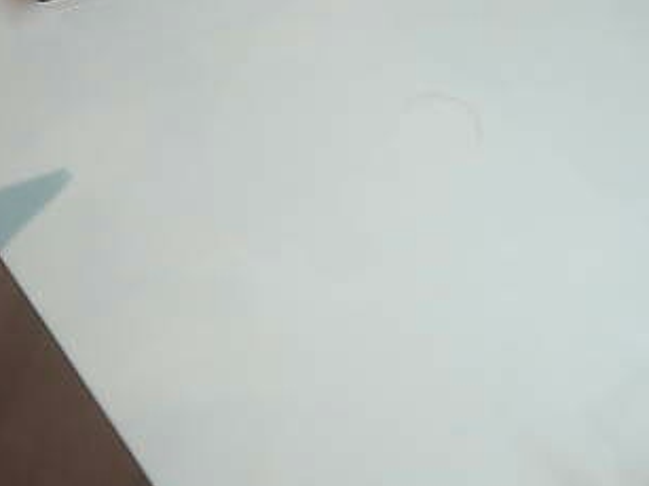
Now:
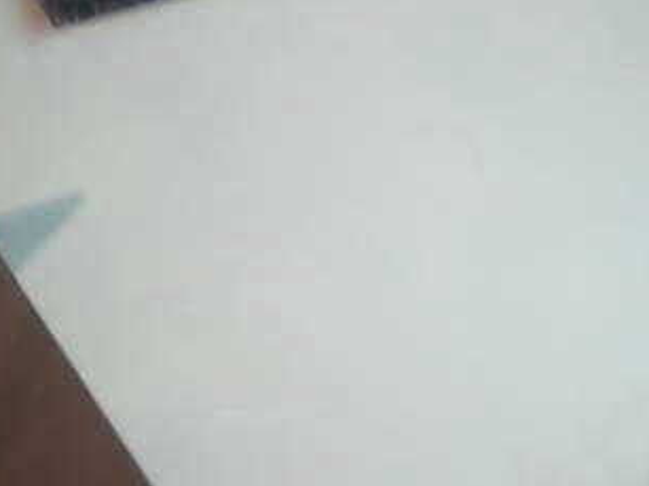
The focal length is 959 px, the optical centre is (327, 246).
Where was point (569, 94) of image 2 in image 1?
[572, 64]
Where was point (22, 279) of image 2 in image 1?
[7, 259]
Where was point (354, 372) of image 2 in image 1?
[351, 352]
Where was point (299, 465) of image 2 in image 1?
[295, 448]
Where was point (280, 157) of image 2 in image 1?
[273, 131]
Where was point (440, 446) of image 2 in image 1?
[441, 428]
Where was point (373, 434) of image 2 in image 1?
[371, 415]
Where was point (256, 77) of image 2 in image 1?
[249, 49]
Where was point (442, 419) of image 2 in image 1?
[443, 399]
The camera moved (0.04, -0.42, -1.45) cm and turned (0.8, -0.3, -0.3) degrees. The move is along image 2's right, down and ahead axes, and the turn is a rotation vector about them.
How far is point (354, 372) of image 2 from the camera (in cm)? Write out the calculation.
Same point in image 1: (351, 352)
Lens distortion: small
Without the rotation = (351, 352) rotated by (-0.8, 0.3, 0.3) degrees = (355, 366)
Shift in y = 366 − 372 = -6 px, too small to triangulate
Estimated depth ≈ 40.2 cm
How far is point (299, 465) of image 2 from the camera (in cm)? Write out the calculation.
Same point in image 1: (295, 448)
Lens distortion: small
Without the rotation = (295, 448) rotated by (-0.8, 0.3, 0.3) degrees = (299, 462)
Shift in y = 462 − 465 = -3 px, too small to triangulate
Estimated depth ≈ 38.3 cm
